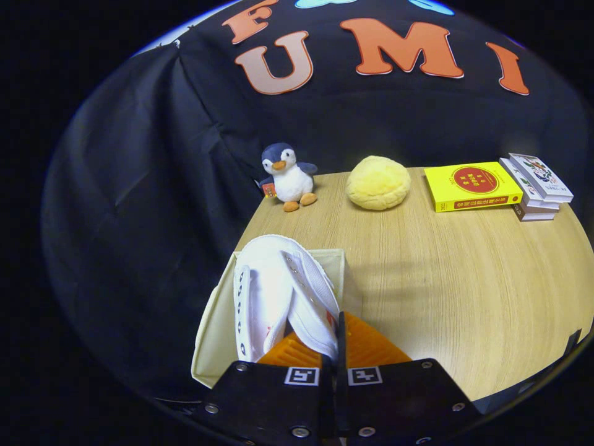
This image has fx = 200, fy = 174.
Is it the yellow bun-shaped cushion at pixel (x=377, y=182) or the white shoe at pixel (x=277, y=291) that's farther from the camera? -> the yellow bun-shaped cushion
Please compute the straight-line distance between the white shoe at pixel (x=277, y=291) and the yellow bun-shaped cushion at pixel (x=377, y=182). Report lengths in inches. Roughly is fine. -> about 16 inches
Assess if the point at (x=480, y=327) is at a larger distance from the camera than the yellow book at pixel (x=472, y=185). Write 1 for yes and 0 for no. -> 0
How far is the wooden table at pixel (x=456, y=291) to the yellow book at pixel (x=472, y=185), in inches? Roughly is fine. -> about 13 inches
Are the camera and the wooden table at pixel (x=456, y=291) more than 20 inches apart? Write 1 for yes and 0 for no. -> 0
Check if the plush penguin at pixel (x=288, y=176) is closer to camera than the cream storage box at pixel (x=212, y=328). Write 1 for yes and 0 for no. -> 0
